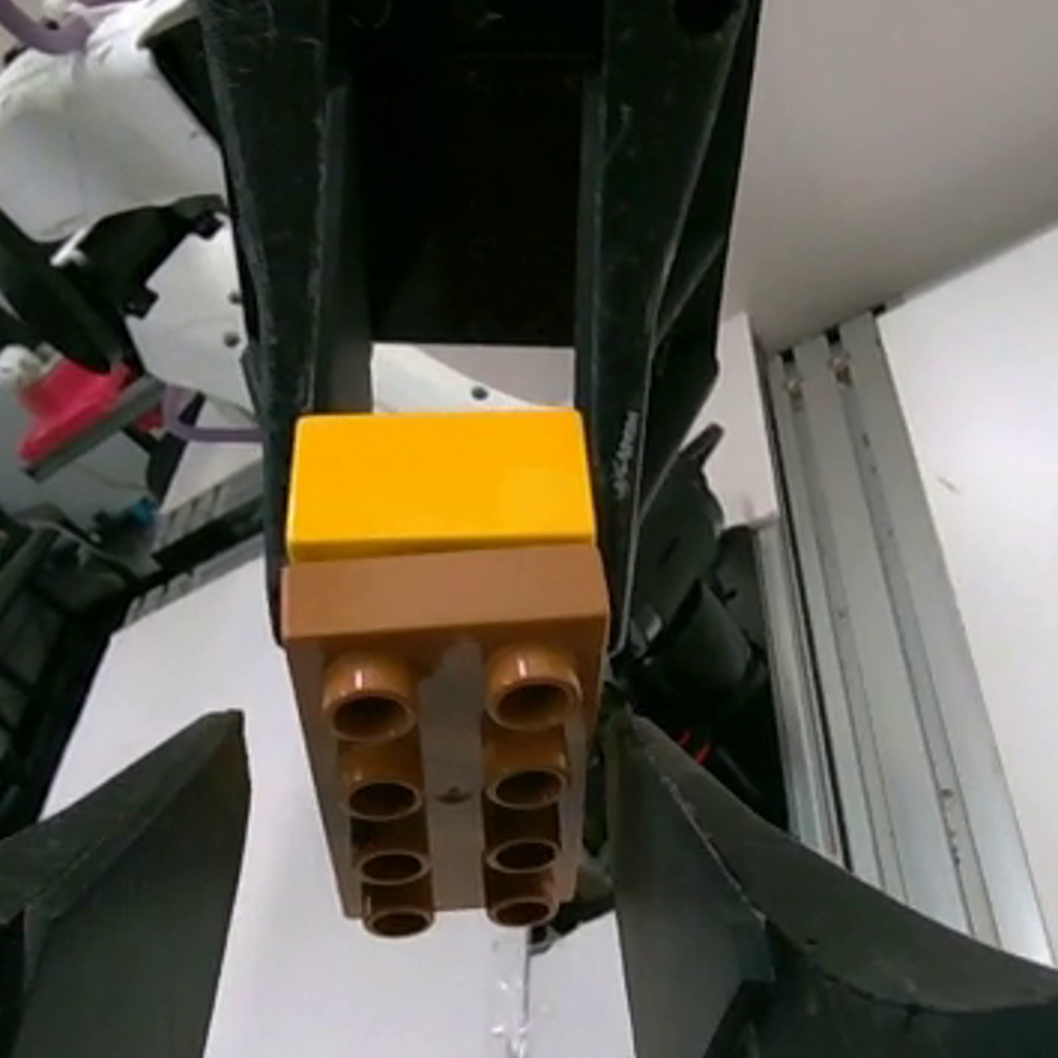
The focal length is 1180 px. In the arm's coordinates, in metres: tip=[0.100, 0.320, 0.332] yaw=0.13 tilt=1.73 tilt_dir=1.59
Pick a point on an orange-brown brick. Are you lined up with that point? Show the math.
Orange-brown brick: pixel (443, 748)
Spot straight below the gripper: below the picture
Error right in the picture ≈ 0.012 m
Error up in the picture ≈ -0.017 m, after correcting for the viewing angle (in raw pixels, the point is above the landing spot)
Picture right, in the arm's axes = (cos(yaw), sin(yaw)) = (cos(0.13), sin(0.13)) = (0.992, 0.130)
Picture up, in the arm's axes = (-sin(yaw), cos(yaw)) = (-0.130, 0.992)
Move = error right × picture right + error up × picture up = 0.012 × (0.992, 0.130) + (-0.017) × (-0.130, 0.992) = (0.014, -0.015) m
Goal = tip + move = (0.100, 0.320) + (0.014, -0.015) = (0.114, 0.305) m
Length of the move = √(0.014² + (-0.015)²) = 0.021 m
Lined up (within 0.02 m)? 0.021 ≥ 0.02, so no
